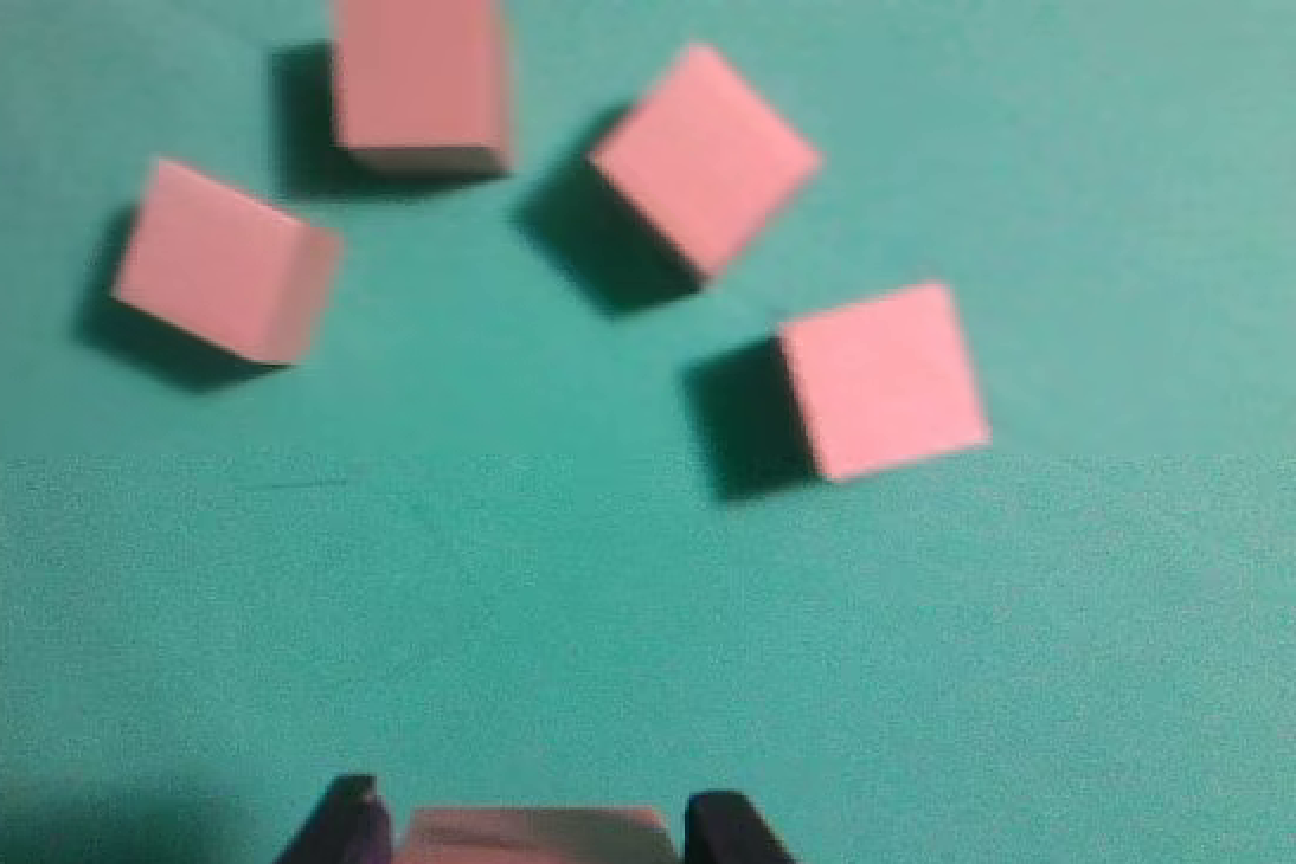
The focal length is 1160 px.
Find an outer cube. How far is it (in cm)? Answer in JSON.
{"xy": [882, 379], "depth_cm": 22.2}
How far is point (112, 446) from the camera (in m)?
0.264
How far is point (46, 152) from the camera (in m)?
0.259
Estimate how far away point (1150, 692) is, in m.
0.242
